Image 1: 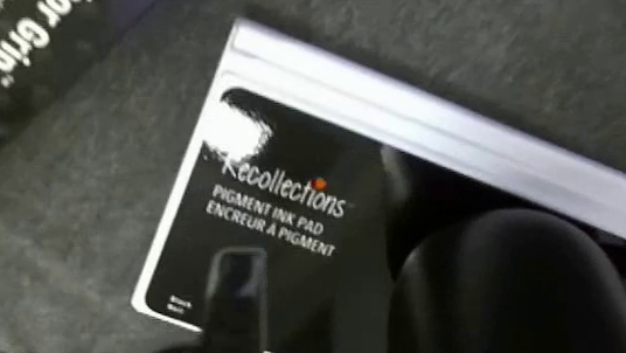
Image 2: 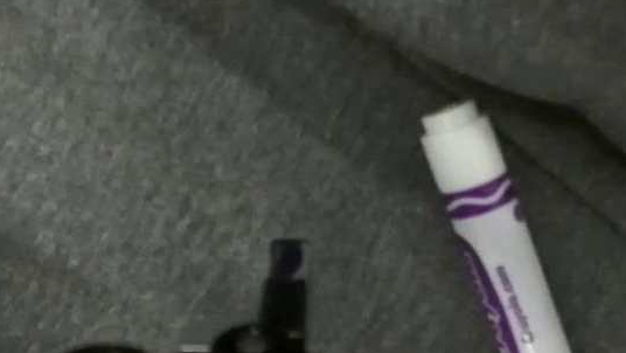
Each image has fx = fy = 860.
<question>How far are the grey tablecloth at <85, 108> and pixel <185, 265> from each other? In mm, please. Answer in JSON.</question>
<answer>{"estimate_mm": 42}</answer>
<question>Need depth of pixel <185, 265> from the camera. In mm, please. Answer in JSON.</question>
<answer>{"estimate_mm": 198}</answer>
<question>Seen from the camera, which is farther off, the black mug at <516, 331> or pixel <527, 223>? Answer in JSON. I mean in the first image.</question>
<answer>{"estimate": "pixel <527, 223>"}</answer>
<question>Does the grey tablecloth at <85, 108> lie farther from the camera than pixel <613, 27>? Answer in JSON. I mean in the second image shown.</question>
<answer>{"estimate": true}</answer>
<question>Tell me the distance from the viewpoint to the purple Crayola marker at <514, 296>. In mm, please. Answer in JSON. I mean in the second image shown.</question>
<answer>{"estimate_mm": 187}</answer>
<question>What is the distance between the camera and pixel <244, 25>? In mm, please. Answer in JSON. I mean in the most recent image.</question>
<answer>{"estimate_mm": 189}</answer>
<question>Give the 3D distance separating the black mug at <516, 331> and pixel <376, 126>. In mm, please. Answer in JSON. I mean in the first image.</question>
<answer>{"estimate_mm": 100}</answer>
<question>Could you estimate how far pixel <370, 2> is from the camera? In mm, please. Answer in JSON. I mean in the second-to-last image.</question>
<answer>{"estimate_mm": 292}</answer>
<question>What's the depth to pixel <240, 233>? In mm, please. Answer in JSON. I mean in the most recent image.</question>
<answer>{"estimate_mm": 197}</answer>
